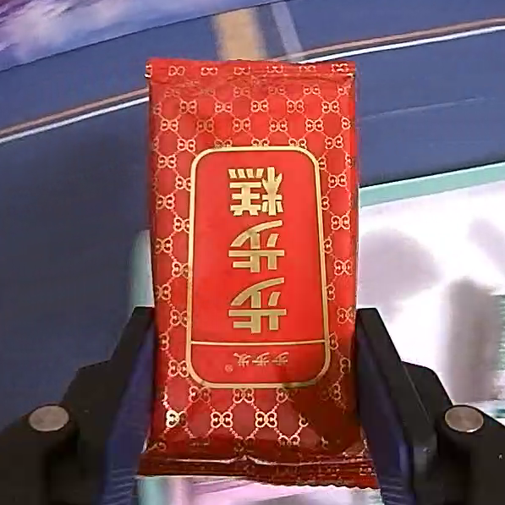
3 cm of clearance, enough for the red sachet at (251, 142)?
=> No.
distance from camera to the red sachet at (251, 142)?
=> Roughly 134 mm.
